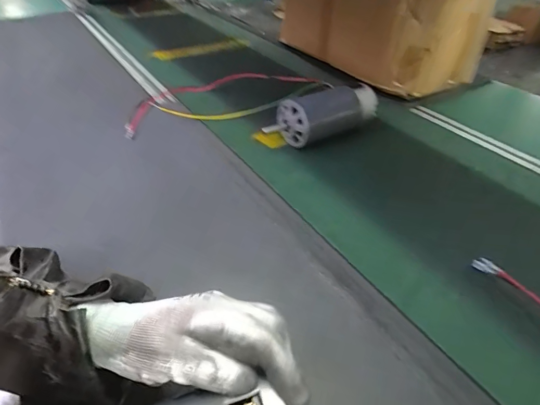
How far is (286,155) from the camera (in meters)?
0.61

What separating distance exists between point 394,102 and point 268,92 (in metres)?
0.28

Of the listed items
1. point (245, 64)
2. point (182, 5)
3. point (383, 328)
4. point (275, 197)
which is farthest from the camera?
point (182, 5)

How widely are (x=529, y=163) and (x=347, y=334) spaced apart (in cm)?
48.8

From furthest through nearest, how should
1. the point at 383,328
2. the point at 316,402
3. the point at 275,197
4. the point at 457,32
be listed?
the point at 457,32 → the point at 275,197 → the point at 383,328 → the point at 316,402

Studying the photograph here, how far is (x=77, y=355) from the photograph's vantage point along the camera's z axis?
0.23m

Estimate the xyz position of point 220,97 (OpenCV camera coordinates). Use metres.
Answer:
(-0.108, -0.227, 0.759)

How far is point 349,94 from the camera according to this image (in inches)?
25.20

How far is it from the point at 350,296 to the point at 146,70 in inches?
29.62

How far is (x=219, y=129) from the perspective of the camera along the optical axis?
0.64 meters

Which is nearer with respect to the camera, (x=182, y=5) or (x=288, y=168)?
(x=288, y=168)

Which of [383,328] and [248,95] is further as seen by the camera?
[248,95]

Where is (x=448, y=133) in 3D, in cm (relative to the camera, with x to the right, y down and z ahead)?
(34.9, -13.6, 68.5)

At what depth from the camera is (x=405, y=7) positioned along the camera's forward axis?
741 mm

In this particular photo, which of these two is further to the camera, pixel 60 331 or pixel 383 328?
pixel 383 328

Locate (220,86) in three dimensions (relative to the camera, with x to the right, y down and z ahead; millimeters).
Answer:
(-109, -258, 776)

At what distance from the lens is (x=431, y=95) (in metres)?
0.81

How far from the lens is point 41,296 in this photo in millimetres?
256

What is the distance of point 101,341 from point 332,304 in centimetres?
23.4

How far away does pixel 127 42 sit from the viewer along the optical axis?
1.01 meters

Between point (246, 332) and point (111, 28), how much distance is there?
1188 mm

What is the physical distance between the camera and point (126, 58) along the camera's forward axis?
937mm

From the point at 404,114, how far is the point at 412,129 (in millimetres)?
60
